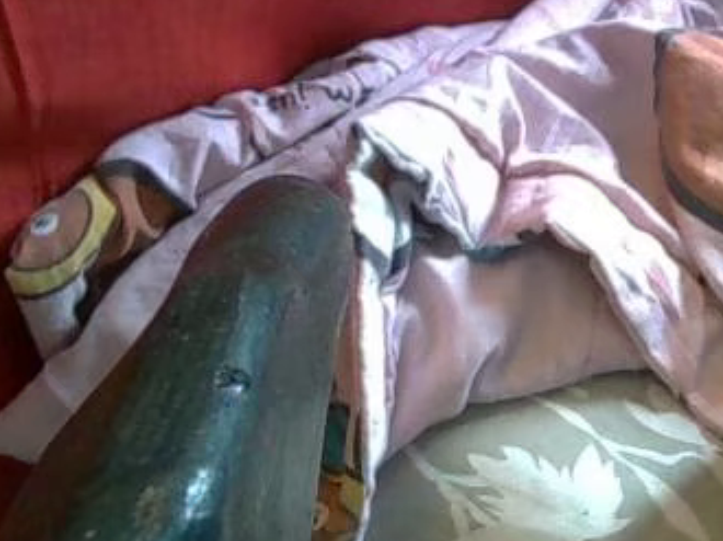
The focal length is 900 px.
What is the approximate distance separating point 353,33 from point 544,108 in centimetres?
13.8

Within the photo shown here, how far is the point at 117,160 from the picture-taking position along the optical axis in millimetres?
455

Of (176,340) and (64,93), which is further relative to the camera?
(64,93)

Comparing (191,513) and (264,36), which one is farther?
(264,36)

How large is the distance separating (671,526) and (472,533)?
0.09 metres

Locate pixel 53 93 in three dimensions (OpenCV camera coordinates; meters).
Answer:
(-0.131, -0.077, 0.396)

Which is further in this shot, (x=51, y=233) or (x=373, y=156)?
(x=51, y=233)

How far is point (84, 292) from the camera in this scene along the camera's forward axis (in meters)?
0.45

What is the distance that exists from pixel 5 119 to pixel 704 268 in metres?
0.33

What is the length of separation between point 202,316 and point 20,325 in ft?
1.40

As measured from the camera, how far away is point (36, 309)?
0.45 metres

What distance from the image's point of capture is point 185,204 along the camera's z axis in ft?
1.54

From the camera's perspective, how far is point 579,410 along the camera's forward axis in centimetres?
43.7

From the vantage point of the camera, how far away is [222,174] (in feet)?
1.56

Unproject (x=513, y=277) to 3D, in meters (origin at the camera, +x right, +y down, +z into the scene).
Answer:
(0.075, 0.003, 0.435)

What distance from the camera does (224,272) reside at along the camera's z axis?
0.08 meters

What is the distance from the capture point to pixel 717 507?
39.9 cm

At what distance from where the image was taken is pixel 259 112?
0.49m

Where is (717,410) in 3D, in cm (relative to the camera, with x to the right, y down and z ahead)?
(17.4, 7.0, 42.2)

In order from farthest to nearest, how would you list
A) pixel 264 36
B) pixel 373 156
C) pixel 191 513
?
1. pixel 264 36
2. pixel 373 156
3. pixel 191 513

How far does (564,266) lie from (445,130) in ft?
0.29

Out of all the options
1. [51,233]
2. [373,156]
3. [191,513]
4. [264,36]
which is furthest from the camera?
[264,36]

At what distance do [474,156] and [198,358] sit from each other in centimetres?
38.5
